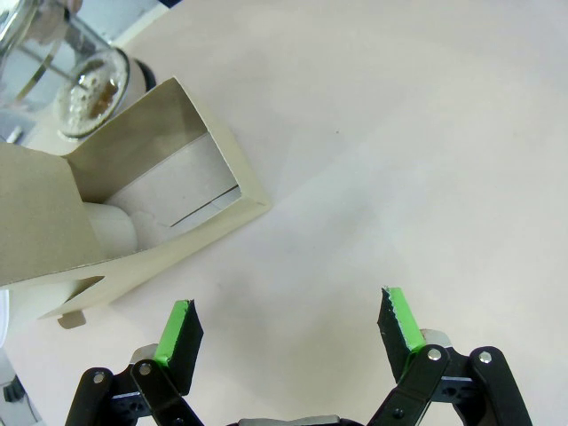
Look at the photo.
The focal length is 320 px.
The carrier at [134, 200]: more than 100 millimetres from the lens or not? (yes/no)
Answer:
Yes
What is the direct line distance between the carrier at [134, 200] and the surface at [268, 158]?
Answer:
123 millimetres
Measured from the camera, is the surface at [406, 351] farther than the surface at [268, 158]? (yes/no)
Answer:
No
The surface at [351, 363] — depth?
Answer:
228 millimetres
